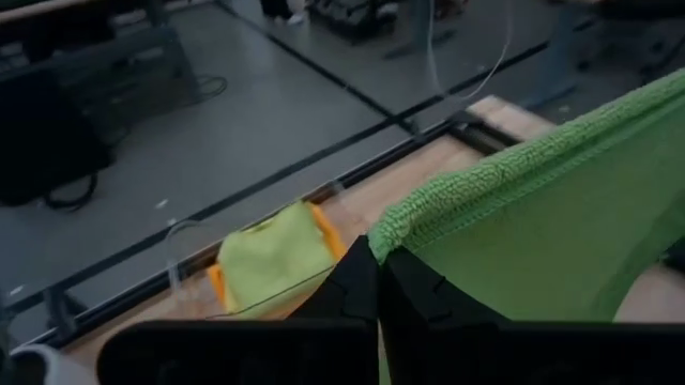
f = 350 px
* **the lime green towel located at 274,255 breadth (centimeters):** 15.8
